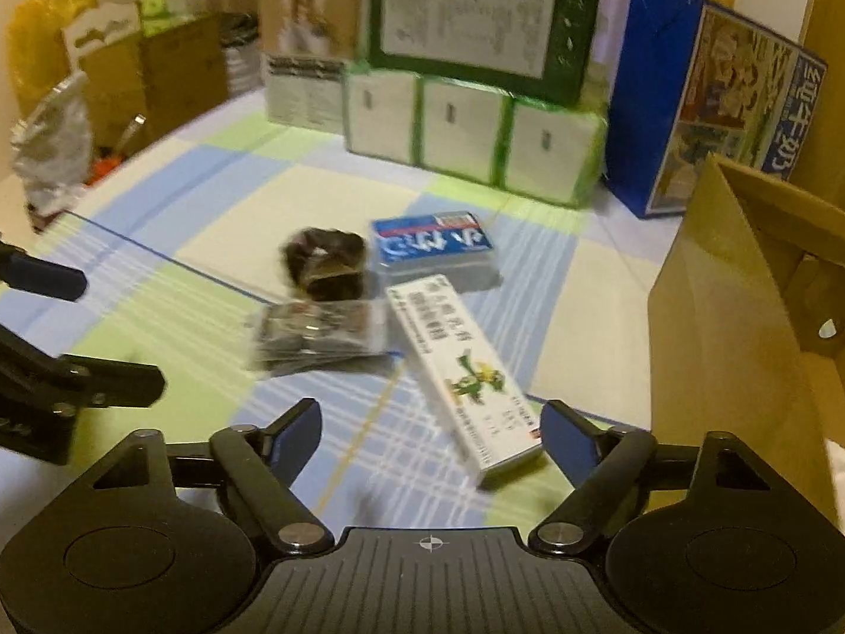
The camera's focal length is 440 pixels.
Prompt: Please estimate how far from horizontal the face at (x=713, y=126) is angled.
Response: approximately 88°

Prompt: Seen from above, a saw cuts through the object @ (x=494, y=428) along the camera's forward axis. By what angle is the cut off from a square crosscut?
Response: approximately 67°

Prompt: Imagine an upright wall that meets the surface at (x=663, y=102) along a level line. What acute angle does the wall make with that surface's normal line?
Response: approximately 89°

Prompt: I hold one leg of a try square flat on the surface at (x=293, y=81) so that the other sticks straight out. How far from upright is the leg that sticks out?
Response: approximately 90°

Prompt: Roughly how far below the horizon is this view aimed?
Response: approximately 47°

